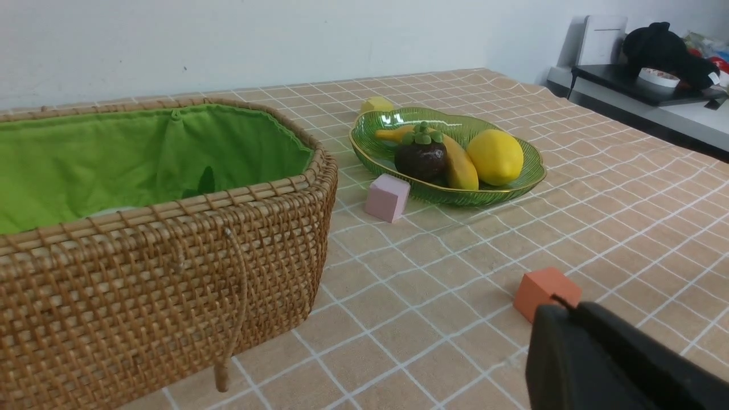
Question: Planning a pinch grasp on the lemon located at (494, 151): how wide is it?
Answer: 2.4 inches.

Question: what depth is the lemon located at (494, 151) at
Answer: 24.6 inches.

